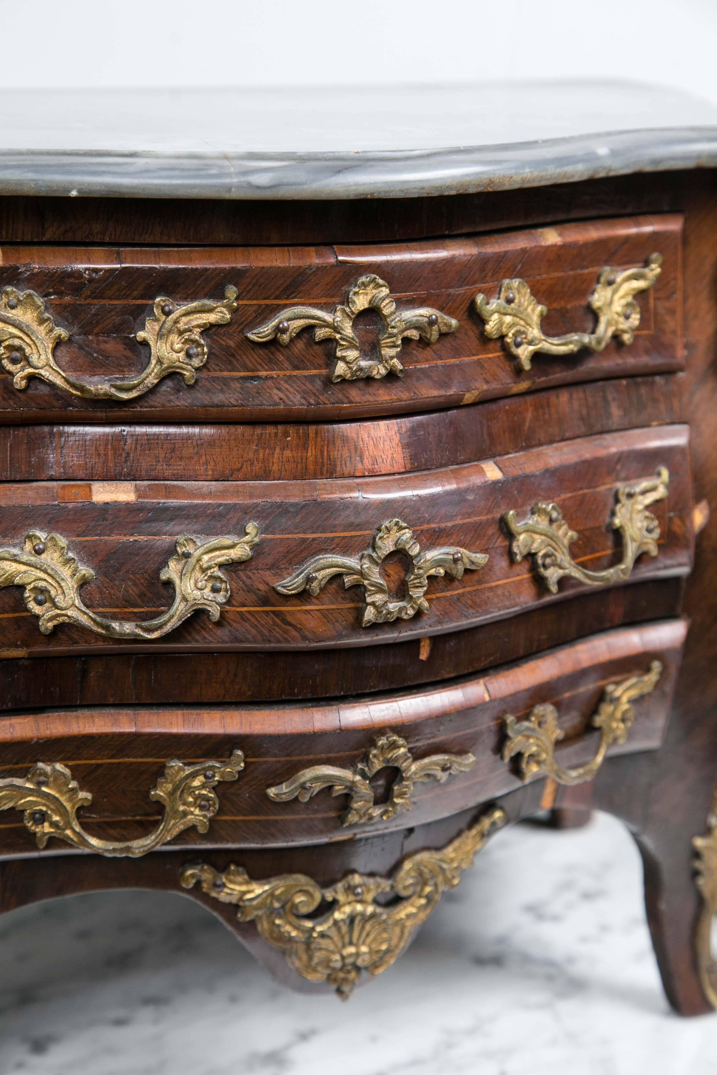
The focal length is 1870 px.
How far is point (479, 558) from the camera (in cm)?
66.1
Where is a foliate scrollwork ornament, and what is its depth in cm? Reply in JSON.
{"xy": [348, 911], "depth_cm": 70.5}
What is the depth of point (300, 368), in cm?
63.5
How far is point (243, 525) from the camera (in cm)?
63.9
